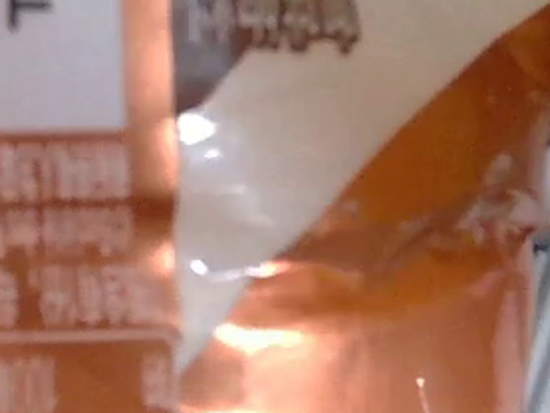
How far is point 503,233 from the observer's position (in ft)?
0.215

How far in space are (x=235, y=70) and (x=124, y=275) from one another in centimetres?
1.5

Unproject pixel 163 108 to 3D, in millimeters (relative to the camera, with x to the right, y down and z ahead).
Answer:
(-7, -6, 50)

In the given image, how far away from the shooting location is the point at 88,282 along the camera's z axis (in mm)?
48

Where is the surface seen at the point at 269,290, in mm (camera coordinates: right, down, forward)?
(-1, 6, 53)

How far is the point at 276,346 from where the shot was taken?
53 millimetres

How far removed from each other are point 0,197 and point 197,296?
0.014 m

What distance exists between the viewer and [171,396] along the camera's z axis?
49 mm

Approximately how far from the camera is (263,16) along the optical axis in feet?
0.173

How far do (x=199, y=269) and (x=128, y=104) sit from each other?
0.012 metres

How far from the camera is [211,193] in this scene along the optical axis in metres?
0.051

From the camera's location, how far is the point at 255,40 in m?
0.052

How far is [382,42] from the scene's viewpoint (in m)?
0.057

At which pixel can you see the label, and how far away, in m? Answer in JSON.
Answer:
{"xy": [100, 241], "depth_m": 0.048}
